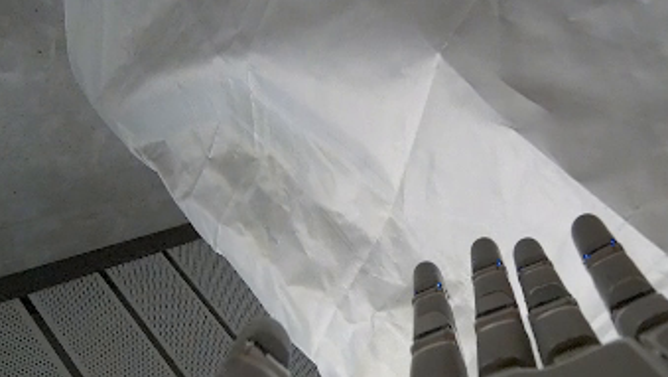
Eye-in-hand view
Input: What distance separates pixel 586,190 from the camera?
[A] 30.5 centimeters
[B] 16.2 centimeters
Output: [A]
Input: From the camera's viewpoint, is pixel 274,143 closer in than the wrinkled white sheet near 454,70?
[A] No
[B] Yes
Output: [A]
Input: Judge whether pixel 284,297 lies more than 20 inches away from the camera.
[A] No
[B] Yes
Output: [B]
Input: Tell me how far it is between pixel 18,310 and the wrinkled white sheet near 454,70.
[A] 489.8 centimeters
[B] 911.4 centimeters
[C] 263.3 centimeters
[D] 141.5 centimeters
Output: [D]
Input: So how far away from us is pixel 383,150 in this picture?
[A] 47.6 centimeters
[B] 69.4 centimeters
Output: [A]
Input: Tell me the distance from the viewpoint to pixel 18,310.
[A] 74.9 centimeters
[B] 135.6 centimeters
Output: [B]
